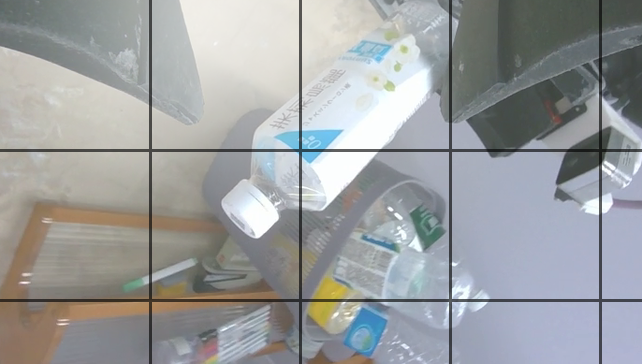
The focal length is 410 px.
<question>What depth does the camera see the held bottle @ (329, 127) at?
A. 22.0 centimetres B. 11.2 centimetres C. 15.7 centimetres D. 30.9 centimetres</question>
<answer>A. 22.0 centimetres</answer>
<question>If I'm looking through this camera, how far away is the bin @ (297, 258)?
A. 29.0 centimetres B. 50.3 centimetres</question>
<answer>B. 50.3 centimetres</answer>
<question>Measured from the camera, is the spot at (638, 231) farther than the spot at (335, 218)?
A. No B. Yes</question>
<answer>B. Yes</answer>
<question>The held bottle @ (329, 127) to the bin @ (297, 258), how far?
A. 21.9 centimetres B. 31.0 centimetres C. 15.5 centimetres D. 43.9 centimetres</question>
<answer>B. 31.0 centimetres</answer>
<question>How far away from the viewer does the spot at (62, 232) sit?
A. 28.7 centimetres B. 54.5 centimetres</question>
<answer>B. 54.5 centimetres</answer>
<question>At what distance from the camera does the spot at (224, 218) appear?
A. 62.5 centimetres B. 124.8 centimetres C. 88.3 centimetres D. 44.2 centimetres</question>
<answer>A. 62.5 centimetres</answer>
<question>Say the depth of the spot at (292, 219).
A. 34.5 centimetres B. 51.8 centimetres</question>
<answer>B. 51.8 centimetres</answer>
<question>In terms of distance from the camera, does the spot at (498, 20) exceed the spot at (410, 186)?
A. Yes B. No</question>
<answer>B. No</answer>
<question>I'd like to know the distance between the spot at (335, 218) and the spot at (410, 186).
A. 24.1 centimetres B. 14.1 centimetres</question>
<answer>B. 14.1 centimetres</answer>
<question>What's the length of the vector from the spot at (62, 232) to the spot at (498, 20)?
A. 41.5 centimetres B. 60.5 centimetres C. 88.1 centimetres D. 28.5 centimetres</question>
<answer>B. 60.5 centimetres</answer>
